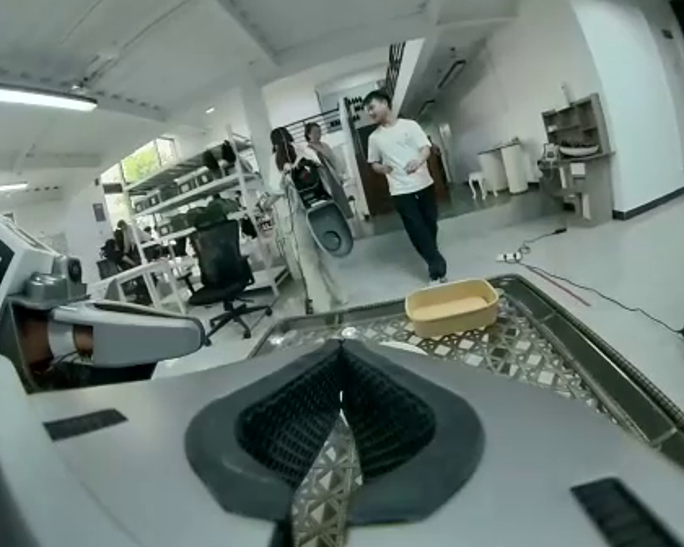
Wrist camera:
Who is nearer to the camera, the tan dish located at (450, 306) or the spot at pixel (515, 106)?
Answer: the tan dish located at (450, 306)
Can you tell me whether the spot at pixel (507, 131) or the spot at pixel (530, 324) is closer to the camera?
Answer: The spot at pixel (530, 324), it seems.
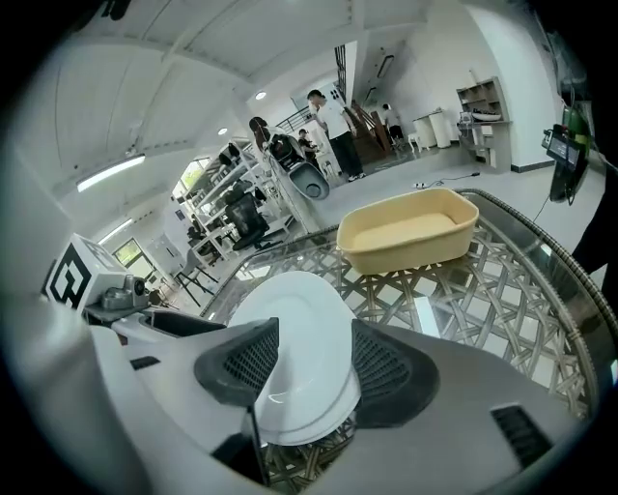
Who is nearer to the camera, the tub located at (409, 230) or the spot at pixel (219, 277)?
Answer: the tub located at (409, 230)
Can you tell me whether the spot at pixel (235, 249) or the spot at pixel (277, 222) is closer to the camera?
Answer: The spot at pixel (235, 249), it seems.
